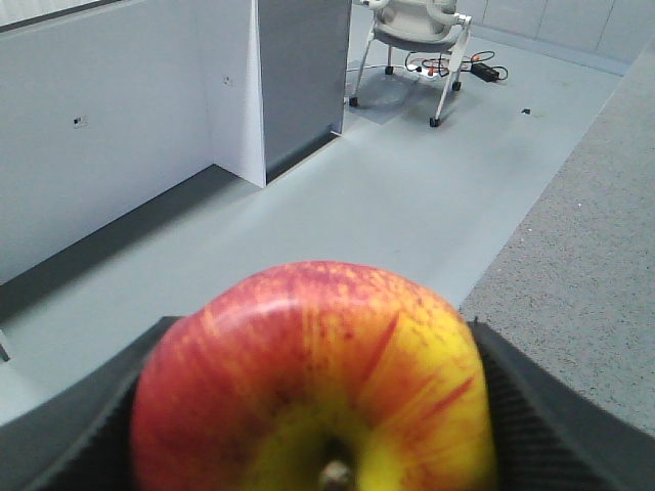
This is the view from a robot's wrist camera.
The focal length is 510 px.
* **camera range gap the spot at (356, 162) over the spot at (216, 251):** 0.76 metres
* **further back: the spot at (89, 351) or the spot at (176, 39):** the spot at (176, 39)
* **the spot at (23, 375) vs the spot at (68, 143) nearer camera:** the spot at (23, 375)
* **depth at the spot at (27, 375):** 1.51 metres
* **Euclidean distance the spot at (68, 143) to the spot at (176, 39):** 0.56 metres
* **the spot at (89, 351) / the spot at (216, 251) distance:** 0.49 metres
